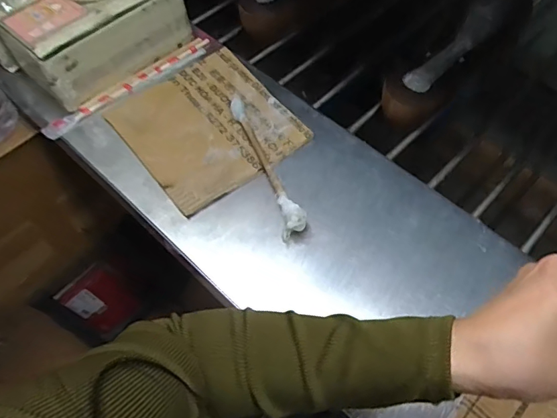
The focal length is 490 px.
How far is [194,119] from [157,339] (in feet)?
1.044

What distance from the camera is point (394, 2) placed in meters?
0.747

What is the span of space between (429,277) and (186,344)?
0.834 ft

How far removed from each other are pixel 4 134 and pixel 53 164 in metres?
0.074

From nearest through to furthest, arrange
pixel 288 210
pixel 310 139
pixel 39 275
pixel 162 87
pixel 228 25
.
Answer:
pixel 288 210
pixel 310 139
pixel 162 87
pixel 228 25
pixel 39 275

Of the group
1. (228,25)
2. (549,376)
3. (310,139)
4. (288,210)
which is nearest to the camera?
(549,376)

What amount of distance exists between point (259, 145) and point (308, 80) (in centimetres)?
32.9

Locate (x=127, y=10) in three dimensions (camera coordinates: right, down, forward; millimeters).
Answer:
(-178, -237, 595)

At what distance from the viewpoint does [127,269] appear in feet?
3.685

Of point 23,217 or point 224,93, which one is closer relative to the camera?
point 224,93

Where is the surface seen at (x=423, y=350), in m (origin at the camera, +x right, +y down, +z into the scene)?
(0.080, 0.077, 0.263)

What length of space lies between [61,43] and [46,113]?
0.709 ft

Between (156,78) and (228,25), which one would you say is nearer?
(156,78)

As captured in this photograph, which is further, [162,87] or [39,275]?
[39,275]

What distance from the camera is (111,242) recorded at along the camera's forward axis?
3.376 feet

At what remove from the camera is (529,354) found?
0.247 m

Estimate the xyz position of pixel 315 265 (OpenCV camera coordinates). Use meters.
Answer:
(0.038, 0.057, 0.492)

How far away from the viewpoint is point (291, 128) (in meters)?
0.582

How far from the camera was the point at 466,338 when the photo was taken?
0.259 metres

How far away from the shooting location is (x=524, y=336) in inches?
9.75

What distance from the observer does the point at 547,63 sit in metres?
1.078

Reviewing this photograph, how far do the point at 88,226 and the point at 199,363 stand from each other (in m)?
0.698

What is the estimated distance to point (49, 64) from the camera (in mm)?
567
